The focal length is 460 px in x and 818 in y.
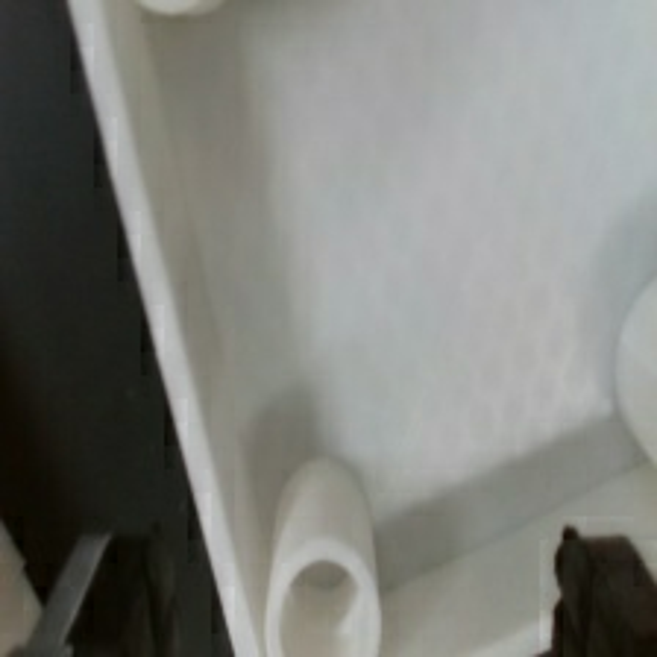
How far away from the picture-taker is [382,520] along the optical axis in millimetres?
157

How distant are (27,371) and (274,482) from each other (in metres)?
0.079

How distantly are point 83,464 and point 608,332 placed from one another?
0.170 m

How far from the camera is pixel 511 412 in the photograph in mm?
151

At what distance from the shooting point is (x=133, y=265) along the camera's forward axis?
0.459 feet

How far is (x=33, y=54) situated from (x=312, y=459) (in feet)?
0.341

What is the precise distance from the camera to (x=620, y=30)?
5.14 inches

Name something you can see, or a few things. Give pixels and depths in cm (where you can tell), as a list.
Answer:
- white rounded leg [324, 558]
- board [441, 265]: 14.1 cm

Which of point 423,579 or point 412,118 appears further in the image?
point 423,579

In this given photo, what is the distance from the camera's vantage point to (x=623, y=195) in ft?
0.455

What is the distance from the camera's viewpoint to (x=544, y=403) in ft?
0.493

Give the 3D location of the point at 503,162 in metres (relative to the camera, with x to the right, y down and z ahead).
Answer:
(0.050, -0.026, 0.136)

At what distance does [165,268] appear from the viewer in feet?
0.367

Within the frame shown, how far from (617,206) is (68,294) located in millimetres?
166

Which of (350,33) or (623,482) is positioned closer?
(350,33)

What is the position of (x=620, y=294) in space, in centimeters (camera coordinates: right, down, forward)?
(8.9, -0.5, 14.4)

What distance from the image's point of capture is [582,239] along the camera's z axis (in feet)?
0.462
